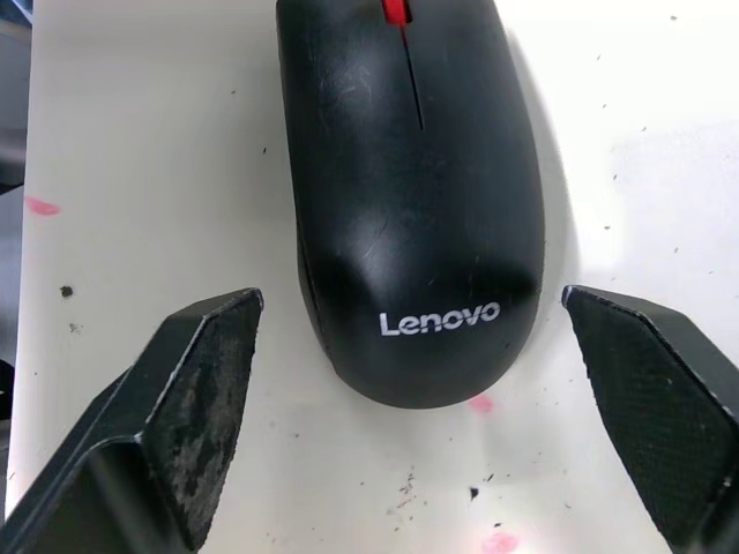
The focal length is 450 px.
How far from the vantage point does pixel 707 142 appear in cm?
13.4

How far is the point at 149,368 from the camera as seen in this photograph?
0.208 ft

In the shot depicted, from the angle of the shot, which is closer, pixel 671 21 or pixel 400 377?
pixel 400 377

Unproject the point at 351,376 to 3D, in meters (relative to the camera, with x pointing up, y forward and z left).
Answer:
(-0.025, 0.105, 0.004)

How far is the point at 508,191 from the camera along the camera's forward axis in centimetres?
10.4

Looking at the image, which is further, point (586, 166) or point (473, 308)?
point (586, 166)

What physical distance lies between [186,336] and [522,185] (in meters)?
0.08

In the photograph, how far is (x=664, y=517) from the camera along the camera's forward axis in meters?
0.07

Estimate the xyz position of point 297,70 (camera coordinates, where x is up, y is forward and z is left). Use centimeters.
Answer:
(4.8, 11.1, 1.8)

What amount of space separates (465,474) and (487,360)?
0.04 meters

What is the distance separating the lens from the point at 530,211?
0.11 metres

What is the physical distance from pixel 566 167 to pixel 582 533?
0.10 meters

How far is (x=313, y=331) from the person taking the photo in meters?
0.12

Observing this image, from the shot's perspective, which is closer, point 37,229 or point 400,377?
point 400,377

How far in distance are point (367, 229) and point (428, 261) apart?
15 mm

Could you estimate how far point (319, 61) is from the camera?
0.11 metres

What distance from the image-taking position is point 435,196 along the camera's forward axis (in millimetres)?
99

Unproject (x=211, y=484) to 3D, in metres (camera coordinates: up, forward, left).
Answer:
(-0.033, 0.070, 0.025)

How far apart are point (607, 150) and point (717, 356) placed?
0.08 metres

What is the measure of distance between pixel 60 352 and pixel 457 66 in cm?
12.5

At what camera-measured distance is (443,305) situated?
0.316 feet
